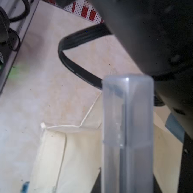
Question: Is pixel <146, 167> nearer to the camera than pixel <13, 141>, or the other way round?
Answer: Pixel <146, 167>.

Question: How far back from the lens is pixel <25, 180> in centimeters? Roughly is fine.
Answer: Approximately 29 cm.

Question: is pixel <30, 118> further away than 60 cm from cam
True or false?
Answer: False.

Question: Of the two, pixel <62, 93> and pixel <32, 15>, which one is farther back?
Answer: Pixel <32, 15>.

